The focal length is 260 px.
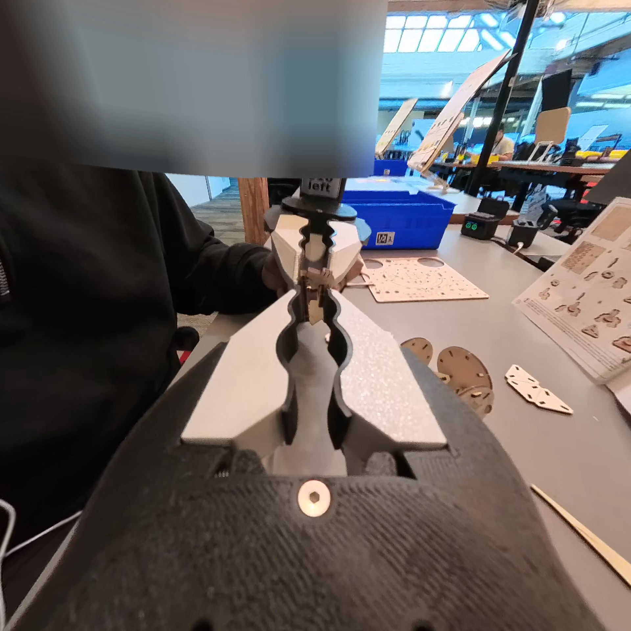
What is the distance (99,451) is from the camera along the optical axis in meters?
0.231

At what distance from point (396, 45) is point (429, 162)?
578.0 centimetres

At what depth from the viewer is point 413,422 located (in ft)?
0.222

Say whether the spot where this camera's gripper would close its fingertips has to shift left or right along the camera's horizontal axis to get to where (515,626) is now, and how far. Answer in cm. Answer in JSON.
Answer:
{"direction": "right", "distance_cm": 2.8}

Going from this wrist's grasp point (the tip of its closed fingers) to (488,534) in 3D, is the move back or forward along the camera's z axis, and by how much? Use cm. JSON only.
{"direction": "back", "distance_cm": 10.7}

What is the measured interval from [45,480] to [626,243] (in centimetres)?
59.8

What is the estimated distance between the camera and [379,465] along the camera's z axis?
0.058 metres

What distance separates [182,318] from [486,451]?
5.689ft

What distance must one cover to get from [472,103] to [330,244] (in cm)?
626.3

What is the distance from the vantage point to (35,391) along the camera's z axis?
189 mm

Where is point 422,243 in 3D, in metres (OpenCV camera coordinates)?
(0.248, -0.167, 0.615)

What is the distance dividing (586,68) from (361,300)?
735.2 cm

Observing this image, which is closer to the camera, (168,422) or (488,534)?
(488,534)

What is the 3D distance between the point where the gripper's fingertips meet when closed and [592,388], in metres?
0.316

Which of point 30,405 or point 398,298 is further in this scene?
point 398,298

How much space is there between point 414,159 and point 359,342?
1.523m

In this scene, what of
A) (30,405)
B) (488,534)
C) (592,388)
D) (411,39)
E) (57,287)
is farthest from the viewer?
(411,39)

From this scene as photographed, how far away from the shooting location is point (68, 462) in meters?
0.207

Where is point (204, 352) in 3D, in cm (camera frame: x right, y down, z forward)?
(-13.1, 4.3, 31.3)

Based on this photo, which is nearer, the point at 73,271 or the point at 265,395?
the point at 265,395

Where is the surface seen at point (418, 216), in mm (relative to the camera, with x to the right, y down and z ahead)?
(223, -215, 571)

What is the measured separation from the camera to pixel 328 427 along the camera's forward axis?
222 millimetres

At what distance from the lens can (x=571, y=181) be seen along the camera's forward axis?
1928 millimetres

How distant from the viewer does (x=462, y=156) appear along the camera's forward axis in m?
3.745

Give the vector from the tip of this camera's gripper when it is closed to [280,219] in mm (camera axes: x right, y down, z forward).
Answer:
(-29, -65, 66)

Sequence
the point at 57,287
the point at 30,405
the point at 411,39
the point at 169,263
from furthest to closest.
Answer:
the point at 411,39 > the point at 169,263 > the point at 57,287 > the point at 30,405

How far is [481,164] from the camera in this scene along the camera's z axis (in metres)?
1.447
